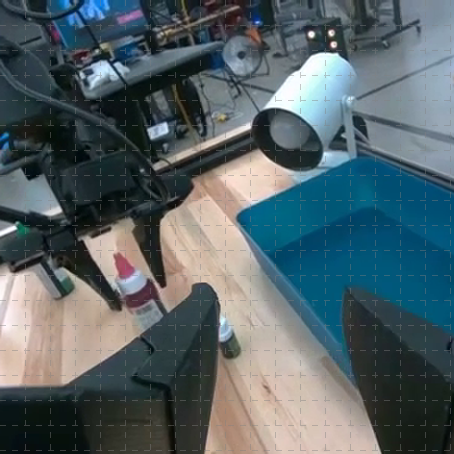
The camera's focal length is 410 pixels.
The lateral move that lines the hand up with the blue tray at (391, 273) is 14.5 cm to the right.
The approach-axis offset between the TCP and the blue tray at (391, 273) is 29.0 cm.
